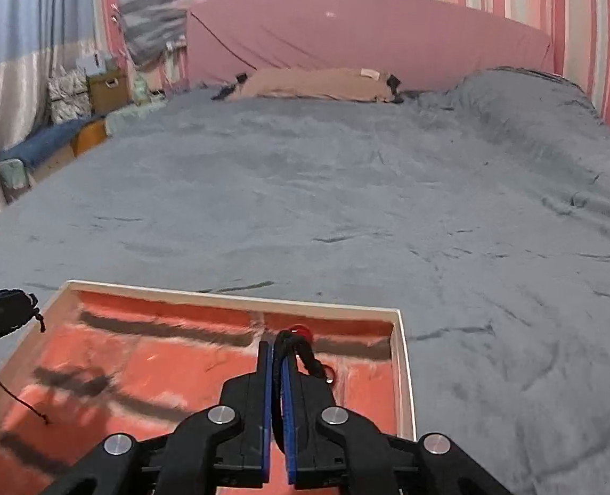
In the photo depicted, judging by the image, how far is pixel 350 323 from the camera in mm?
266

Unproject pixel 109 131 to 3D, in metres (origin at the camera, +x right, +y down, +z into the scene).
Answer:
(-1.064, -0.673, 1.520)

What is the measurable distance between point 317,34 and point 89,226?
144.1 centimetres

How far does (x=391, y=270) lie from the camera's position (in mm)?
353

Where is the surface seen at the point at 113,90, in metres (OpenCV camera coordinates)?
(-1.150, -1.006, 1.627)

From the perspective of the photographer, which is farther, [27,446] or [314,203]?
[314,203]

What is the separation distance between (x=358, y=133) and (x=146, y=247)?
1.919ft

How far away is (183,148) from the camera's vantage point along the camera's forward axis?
71.2cm

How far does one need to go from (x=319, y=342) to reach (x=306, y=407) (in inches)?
7.51

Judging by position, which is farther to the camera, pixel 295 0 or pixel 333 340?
pixel 295 0

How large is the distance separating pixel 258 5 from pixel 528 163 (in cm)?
144.4

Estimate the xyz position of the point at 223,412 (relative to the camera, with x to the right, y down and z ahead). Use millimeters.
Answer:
(-20, 42, 75)

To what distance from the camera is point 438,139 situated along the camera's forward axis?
31.10 inches

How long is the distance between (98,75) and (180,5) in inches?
25.33

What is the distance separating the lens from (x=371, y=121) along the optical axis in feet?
2.93

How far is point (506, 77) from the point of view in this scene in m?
1.09

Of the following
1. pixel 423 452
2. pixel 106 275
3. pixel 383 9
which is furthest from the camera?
pixel 383 9

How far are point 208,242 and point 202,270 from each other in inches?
2.15

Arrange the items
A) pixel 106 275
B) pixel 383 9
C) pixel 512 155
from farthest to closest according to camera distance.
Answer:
pixel 383 9, pixel 512 155, pixel 106 275

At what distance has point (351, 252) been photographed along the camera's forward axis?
1.239 ft

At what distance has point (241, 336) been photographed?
0.897 feet

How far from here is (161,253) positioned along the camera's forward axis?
37.9cm

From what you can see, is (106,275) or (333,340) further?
(106,275)
